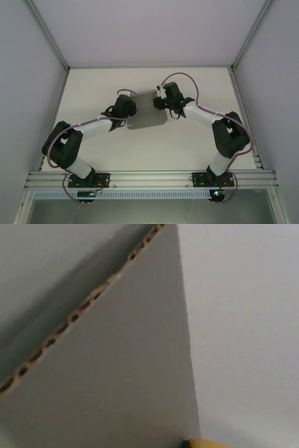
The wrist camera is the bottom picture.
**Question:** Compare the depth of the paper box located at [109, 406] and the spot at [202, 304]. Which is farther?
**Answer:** The spot at [202, 304]

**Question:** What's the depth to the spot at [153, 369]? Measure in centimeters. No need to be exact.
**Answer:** 7 centimeters

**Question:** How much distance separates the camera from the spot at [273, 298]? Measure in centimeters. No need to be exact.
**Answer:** 21 centimeters

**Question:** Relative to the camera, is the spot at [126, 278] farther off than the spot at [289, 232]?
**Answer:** No

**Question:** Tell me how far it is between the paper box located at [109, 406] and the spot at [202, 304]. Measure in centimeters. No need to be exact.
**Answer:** 17 centimeters

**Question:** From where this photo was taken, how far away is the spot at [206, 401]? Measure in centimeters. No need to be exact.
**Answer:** 20 centimeters

